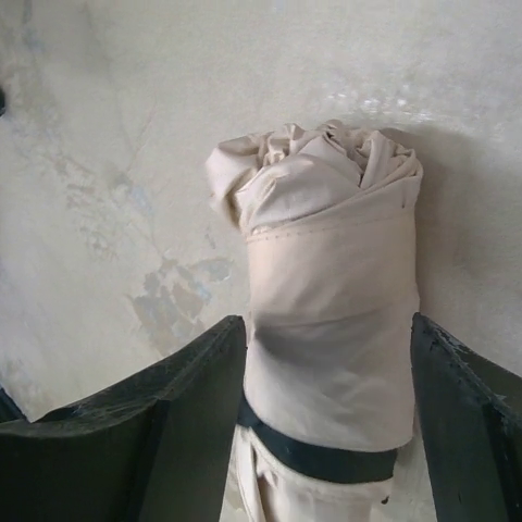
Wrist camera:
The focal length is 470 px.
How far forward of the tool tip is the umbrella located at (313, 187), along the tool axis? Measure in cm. 3.5
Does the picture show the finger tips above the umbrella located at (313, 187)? no
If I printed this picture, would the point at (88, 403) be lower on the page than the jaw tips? yes
